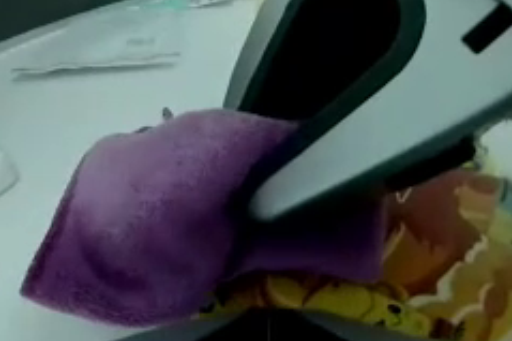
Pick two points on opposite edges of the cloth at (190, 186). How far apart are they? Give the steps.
True size ≈ 6.5 cm
Edge pixels: (176, 116), (213, 299)
Size in the image = sqrt((213 - 176)^2 + (299 - 116)^2) = 187 px
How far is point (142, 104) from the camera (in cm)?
23.6
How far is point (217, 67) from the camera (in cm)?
28.9
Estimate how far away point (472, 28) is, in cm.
6.6
